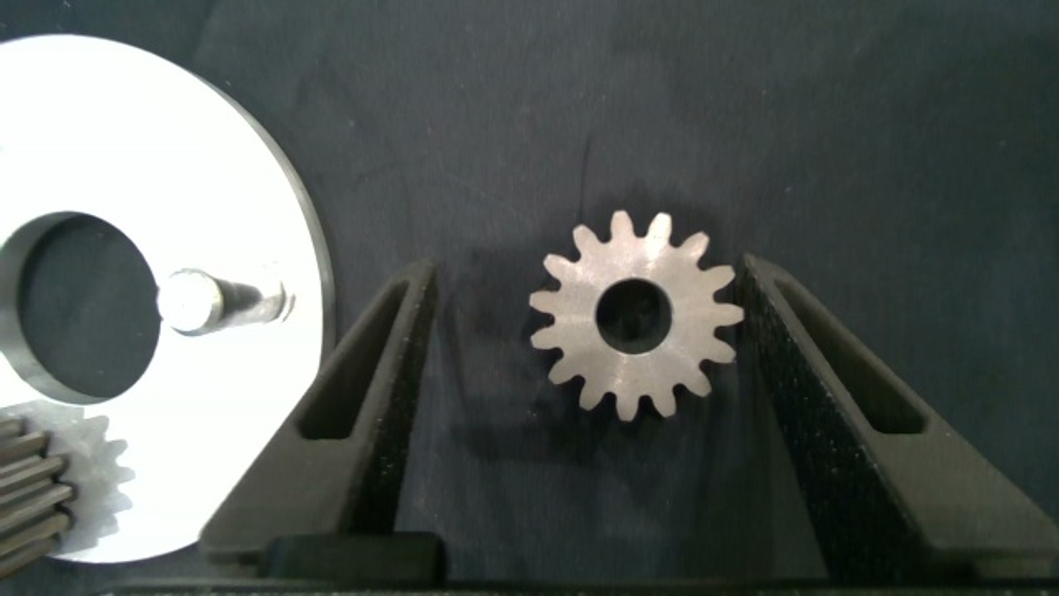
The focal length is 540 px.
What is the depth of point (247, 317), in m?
0.12
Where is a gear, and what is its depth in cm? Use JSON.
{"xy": [634, 308], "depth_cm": 12.9}
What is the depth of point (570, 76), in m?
0.13
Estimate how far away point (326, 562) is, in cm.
6.1
